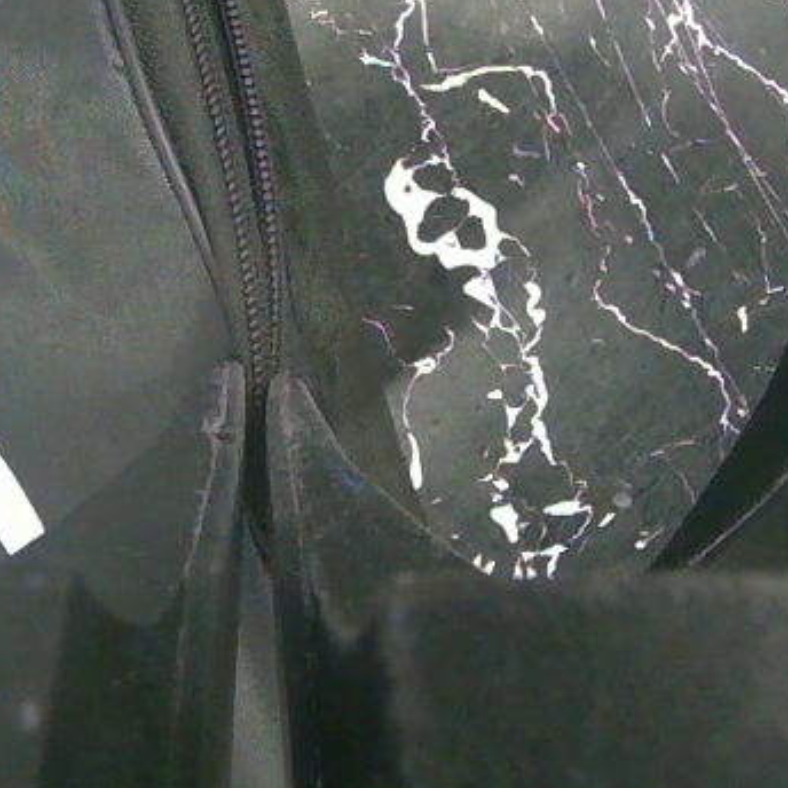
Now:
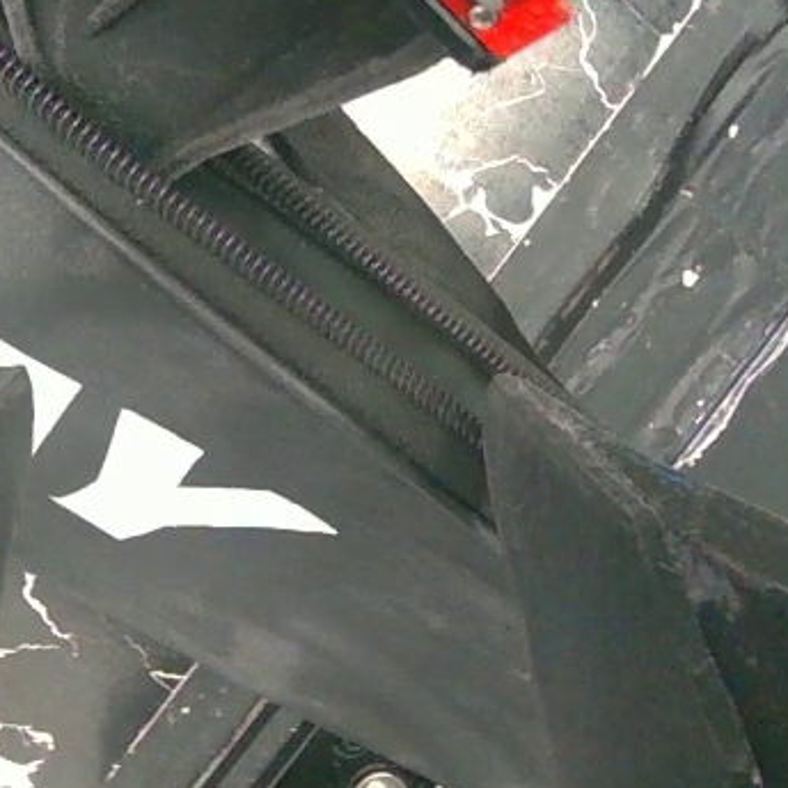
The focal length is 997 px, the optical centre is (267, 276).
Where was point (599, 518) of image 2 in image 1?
on the gripper
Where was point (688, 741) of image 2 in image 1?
on the gripper
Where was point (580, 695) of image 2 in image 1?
on the gripper
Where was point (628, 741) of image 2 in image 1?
on the gripper
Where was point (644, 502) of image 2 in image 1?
on the gripper
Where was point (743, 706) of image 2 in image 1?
on the gripper
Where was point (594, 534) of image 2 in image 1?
on the gripper
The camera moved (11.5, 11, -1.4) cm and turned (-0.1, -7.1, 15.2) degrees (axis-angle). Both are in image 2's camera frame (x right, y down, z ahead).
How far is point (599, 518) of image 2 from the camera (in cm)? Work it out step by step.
In image 1: it moves with the camera, so can't triangulate
Depth by eye ≈ 9.8 cm
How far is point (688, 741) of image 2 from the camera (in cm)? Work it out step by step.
In image 1: it moves with the camera, so can't triangulate
Depth by eye ≈ 7.8 cm
